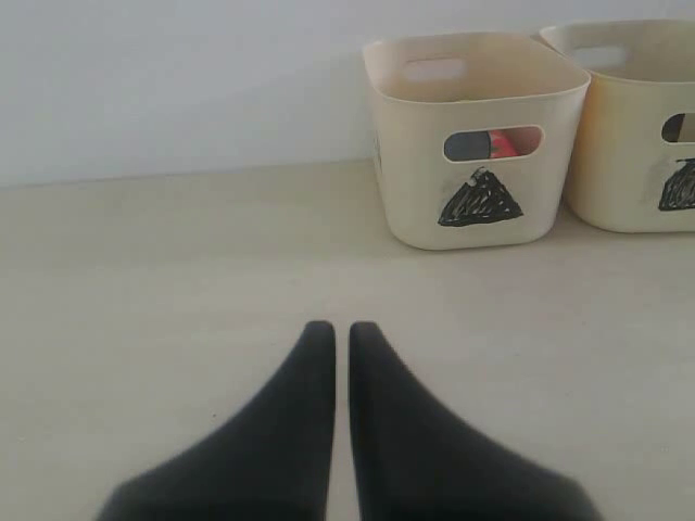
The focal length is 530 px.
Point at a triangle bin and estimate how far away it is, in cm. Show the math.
Location: (479, 164)
Edges: (376, 147), (575, 131)
Size in pixels = √((575 − 376)² + (147 − 131)²) = 200 px
Actual size ≈ 15.8 cm
Distance from the camera = focal length × actual size / size in pixels = 530 × 15.8 / 200 = 41.9 cm
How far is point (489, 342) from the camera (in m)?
0.371
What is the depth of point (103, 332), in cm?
40.8
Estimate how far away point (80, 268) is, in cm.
49.0
